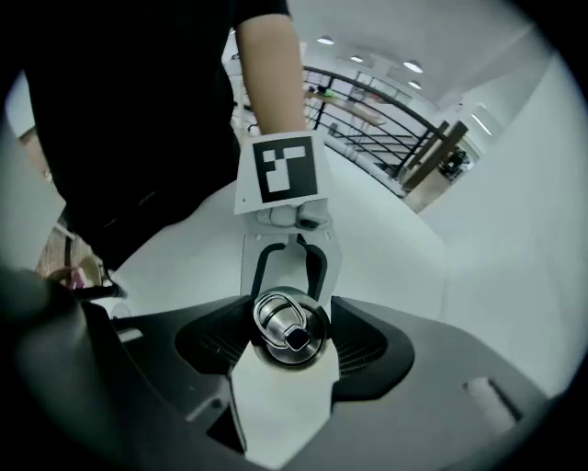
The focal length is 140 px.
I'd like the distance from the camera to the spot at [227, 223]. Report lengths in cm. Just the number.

23.2

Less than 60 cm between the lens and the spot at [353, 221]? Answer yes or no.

Yes

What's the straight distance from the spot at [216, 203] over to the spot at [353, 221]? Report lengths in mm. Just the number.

288

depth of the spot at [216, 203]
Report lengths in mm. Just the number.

244

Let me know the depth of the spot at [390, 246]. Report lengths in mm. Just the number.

286

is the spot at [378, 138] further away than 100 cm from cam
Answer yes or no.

Yes

